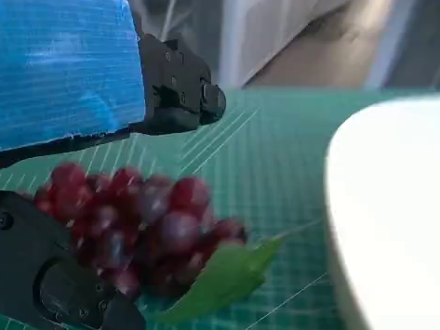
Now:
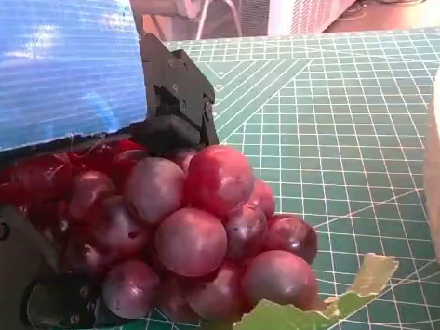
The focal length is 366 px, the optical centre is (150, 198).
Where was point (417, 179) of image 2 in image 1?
[320, 212]
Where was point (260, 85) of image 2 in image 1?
[213, 134]
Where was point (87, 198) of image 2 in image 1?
[97, 231]
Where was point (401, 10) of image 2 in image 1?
[334, 48]
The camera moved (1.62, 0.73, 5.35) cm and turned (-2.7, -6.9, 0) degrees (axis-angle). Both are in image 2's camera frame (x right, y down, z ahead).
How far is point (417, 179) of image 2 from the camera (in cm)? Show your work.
Match in image 1: (320, 212)
Lens distortion: small
Corrected for the turn = (320, 212) rotated by (2.7, 6.9, 0) degrees = (377, 195)
Shift in x = 377 - 417 = -40 px
Pixels from centre = 377 - 150 = 227 px
Depth = (focal length * move right - pixels from centre * move ahead) / shift = (366 * 1.62 - 227 * 5.35) / (-40) = (592.92 - 1214.45) / (-40) = -621.53 / (-40) = 15.5 cm
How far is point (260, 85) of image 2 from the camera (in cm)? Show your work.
Match in image 1: (213, 134)
Lens distortion: small
Corrected for the turn = (213, 134) rotated by (2.7, 6.9, 0) degrees = (260, 114)
Shift in y = 114 - 85 = 29 px
Pixels from centre = 114 - 198 = -84 px
Depth = (focal length * move down - pixels from centre * move ahead) / shift = (366 * 0.73 - (-84) * 5.35) / 29 = (267.18 - (-449.4)) / 29 = 716.58 / 29 = 24.7 cm
